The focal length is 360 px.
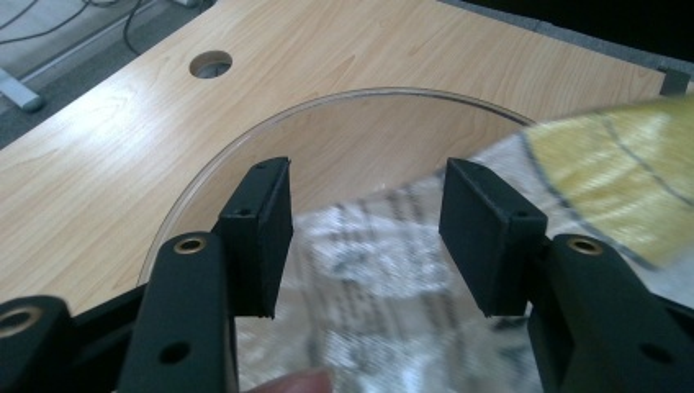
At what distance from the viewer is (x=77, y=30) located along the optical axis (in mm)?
1453

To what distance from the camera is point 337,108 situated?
0.504ft

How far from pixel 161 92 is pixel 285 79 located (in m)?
0.136

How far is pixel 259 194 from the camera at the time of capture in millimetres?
87

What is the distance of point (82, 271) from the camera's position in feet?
0.913

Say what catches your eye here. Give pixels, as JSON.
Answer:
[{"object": "bag", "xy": [369, 279]}]

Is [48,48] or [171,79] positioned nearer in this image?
[171,79]

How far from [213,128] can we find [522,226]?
0.334 m

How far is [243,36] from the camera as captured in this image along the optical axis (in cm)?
43.0

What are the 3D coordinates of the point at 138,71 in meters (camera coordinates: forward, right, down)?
(0.403, -0.239, -0.144)

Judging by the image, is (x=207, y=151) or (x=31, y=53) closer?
(x=207, y=151)

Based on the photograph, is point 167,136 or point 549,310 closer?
point 549,310

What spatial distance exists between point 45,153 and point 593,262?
1.451ft

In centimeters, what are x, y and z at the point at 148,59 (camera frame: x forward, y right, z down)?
(41.3, -23.3, -16.0)

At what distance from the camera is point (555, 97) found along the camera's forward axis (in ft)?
1.195

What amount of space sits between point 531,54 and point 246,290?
17.10 inches

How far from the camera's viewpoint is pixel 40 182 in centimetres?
32.5

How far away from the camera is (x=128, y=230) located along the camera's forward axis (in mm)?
297
